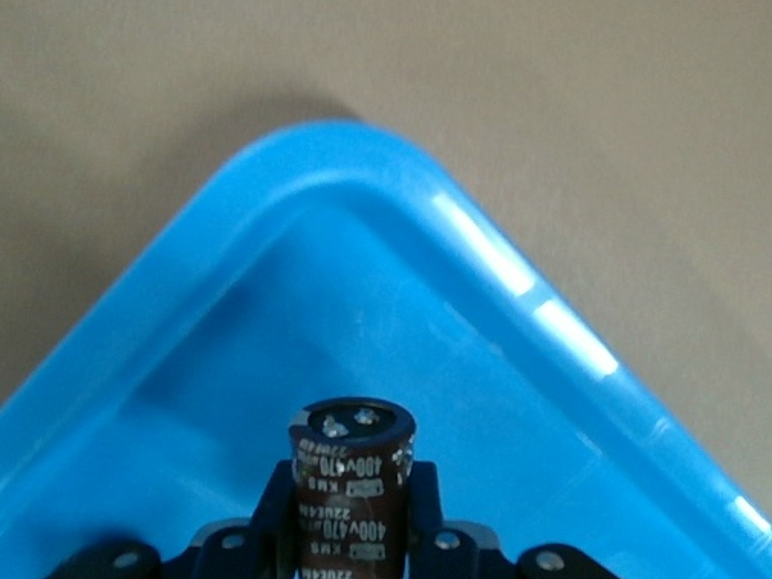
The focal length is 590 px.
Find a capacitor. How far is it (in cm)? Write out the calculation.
Pixel: (350, 443)
Edges: (300, 525), (405, 525)
Apparent span = 405 − 300 = 105 px
Real span ≈ 2.4 cm
Depth = focal length × real span ÷ apparent span = 590 × 2.4 ÷ 105 = 13.5 cm
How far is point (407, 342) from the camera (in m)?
0.180
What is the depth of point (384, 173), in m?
0.138
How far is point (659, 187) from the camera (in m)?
0.185
